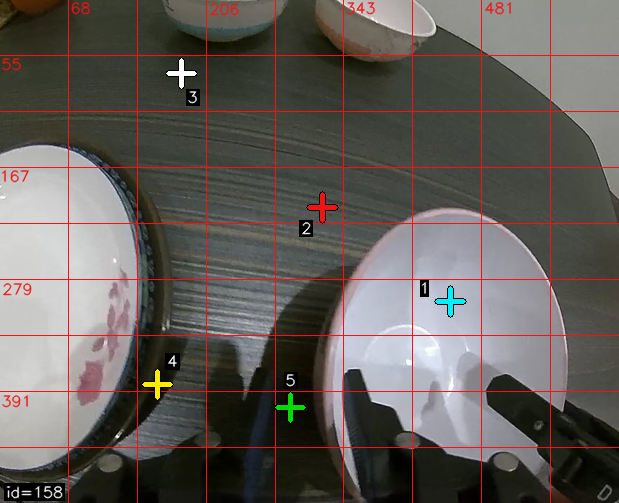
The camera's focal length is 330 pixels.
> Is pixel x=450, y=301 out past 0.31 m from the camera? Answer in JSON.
{"value": false}
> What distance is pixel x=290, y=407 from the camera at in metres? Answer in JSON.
{"value_m": 0.158}
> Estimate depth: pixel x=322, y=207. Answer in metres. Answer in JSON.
{"value_m": 0.201}
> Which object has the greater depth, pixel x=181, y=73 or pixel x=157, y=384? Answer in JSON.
{"value": "pixel x=181, y=73"}
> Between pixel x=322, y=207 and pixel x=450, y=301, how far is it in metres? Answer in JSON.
{"value_m": 0.093}
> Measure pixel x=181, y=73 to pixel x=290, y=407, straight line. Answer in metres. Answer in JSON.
{"value_m": 0.233}
